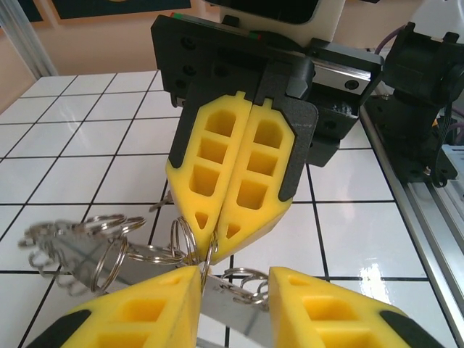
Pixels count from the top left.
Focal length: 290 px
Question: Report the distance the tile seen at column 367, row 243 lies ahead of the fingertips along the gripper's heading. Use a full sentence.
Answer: The fingertips would draw even with the tile seen at column 367, row 243 after a forward move of 18.4 cm.

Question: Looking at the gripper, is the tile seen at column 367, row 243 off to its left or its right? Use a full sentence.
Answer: The tile seen at column 367, row 243 lies to the gripper's right.

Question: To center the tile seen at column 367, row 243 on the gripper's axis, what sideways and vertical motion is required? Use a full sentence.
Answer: In the end effector's frame, pointing the fingers straight at the tile seen at column 367, row 243 calls for a shift of 15.1 cm to the right and 13.7 cm down.

